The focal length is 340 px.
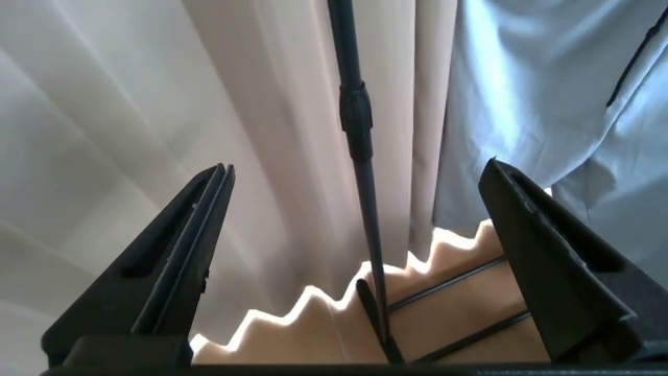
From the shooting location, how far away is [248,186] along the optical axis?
26.07 inches

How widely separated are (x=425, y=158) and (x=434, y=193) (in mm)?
138

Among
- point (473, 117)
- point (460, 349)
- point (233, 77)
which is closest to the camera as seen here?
point (233, 77)

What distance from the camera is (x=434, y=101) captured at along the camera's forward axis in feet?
2.119

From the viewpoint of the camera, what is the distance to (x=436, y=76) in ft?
1.996

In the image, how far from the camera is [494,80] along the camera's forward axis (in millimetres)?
602

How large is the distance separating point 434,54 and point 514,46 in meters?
0.130

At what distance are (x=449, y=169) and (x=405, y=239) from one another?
11.20 inches

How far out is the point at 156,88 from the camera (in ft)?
1.563

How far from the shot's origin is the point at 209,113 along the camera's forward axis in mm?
533

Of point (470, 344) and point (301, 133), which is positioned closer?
point (301, 133)

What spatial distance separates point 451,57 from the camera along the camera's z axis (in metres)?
0.596

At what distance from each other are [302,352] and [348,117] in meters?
0.879

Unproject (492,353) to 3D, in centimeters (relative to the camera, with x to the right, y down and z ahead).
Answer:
(46.3, 46.3, 95.7)

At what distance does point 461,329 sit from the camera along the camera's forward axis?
3.335ft

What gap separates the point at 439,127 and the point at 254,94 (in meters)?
0.379

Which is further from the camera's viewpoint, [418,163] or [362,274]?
[362,274]

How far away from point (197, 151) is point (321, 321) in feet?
2.342

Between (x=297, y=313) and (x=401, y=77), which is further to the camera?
(x=297, y=313)

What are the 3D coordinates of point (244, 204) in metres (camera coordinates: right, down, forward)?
(-0.169, 0.029, 0.687)

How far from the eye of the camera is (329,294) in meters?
1.043

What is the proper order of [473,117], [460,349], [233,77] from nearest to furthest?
[233,77] < [473,117] < [460,349]

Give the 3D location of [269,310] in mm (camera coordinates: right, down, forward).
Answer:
(-182, 373, 1053)
